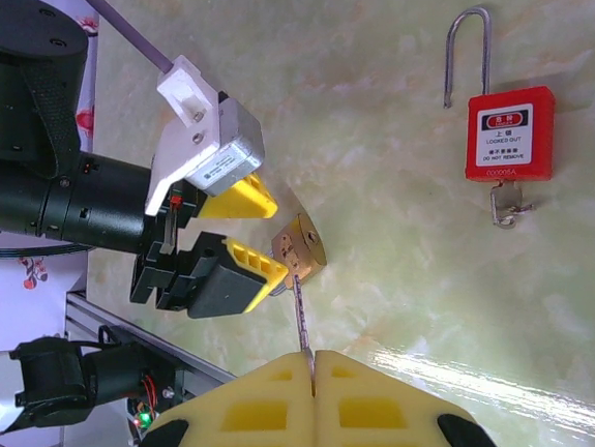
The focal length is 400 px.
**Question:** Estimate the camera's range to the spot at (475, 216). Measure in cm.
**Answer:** 23.4 cm or so.

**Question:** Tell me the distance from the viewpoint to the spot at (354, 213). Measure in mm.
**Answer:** About 296 mm from the camera.

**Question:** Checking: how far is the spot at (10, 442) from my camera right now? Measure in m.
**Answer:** 0.693 m, roughly.

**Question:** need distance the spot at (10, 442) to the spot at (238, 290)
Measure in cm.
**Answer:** That's roughly 70.9 cm.

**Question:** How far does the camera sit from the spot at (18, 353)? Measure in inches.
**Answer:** The depth is 16.6 in.

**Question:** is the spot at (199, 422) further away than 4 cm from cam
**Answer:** Yes.

